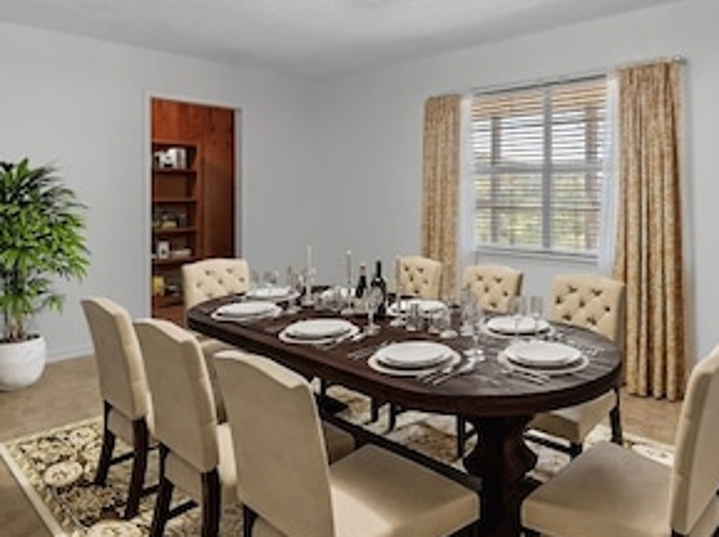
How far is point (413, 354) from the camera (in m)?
2.282
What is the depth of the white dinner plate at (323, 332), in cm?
267.0
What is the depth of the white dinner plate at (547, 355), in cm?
225.8
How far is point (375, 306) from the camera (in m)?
2.963
